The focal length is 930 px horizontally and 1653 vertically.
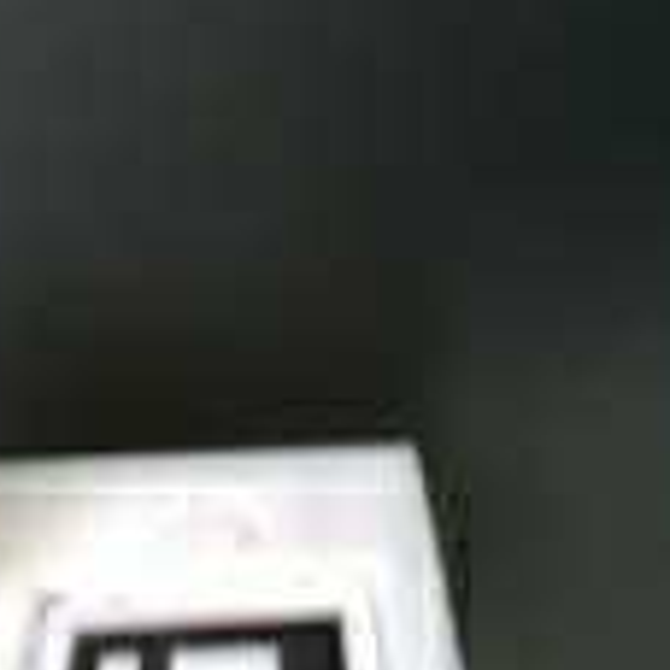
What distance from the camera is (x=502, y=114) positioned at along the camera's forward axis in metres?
0.097

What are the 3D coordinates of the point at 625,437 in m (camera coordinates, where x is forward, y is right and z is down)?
(0.104, 0.032, 0.006)

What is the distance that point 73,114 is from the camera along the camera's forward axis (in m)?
0.092

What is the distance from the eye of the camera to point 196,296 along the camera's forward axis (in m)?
0.097

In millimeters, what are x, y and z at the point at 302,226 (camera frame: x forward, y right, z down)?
(97, -3, -6)

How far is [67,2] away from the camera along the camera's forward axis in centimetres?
9.1

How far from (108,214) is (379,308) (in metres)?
0.029

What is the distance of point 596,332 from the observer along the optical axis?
102mm

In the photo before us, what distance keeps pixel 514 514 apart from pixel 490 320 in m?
0.013

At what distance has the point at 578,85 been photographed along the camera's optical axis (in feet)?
0.318

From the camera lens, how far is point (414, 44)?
0.311ft

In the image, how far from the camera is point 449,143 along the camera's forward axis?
97 millimetres

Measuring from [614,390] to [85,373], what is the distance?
0.057 metres

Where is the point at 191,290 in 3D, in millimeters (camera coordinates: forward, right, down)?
(97, -15, -3)

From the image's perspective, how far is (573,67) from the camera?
0.097 metres
